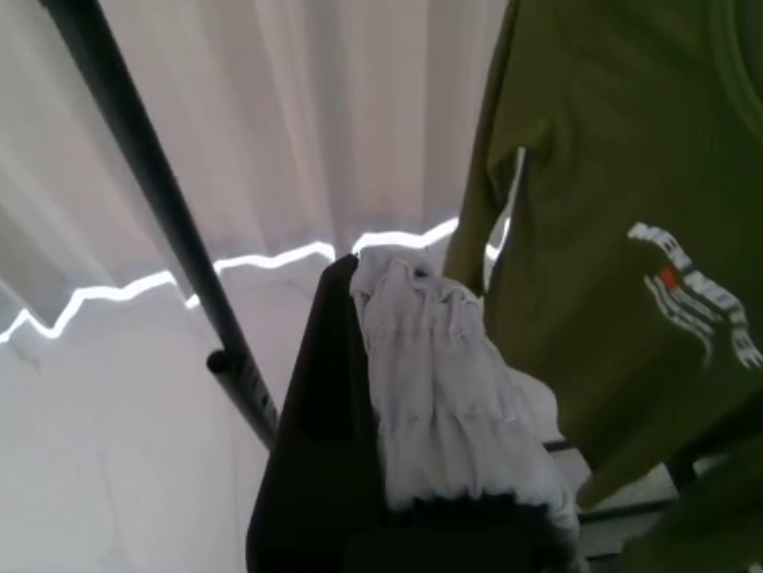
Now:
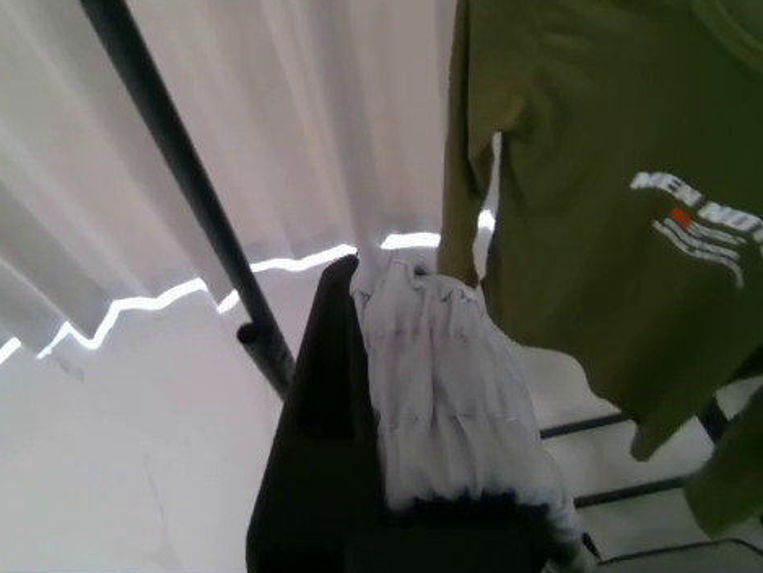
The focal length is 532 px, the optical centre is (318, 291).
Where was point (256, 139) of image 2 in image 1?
[233, 132]
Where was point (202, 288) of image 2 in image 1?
[171, 282]
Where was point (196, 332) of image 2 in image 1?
[161, 326]
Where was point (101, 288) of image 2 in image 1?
[64, 276]
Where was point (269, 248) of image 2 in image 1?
[242, 244]
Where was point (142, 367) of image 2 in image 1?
[103, 360]
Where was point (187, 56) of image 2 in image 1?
[164, 41]
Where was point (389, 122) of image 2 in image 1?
[372, 124]
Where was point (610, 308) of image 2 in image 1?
[591, 351]
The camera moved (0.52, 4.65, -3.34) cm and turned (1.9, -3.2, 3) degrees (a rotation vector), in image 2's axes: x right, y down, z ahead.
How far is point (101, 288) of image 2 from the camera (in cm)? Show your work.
Same point in image 1: (64, 276)
Lens distortion: small
With the camera's turn undone = (64, 276) rotated by (-1.9, 3.2, -3) degrees = (100, 306)
Shift in y = 306 − 288 = 18 px
Pixels from centre = 306 − 291 = 15 px
Depth = (focal length × move down − pixels from centre × move ahead) ÷ shift = (532 × 4.65 − 15 × (-3.34)) ÷ 18 = (2473.8 − (-50.1)) ÷ 18 = 2523.9 ÷ 18 = 140.2 cm
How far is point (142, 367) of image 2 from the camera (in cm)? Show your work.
Same point in image 1: (103, 360)
Lens distortion: small
With the camera's turn undone = (103, 360) rotated by (-1.9, 3.2, -3) degrees = (140, 387)
Shift in y = 387 − 367 = 20 px
Pixels from centre = 387 − 291 = 96 px
Depth = (focal length × move down − pixels from centre × move ahead) ÷ shift = (532 × 4.65 − 96 × (-3.34)) ÷ 20 = (2473.8 − (-320.64)) ÷ 20 = 2794.44 ÷ 20 = 139.7 cm
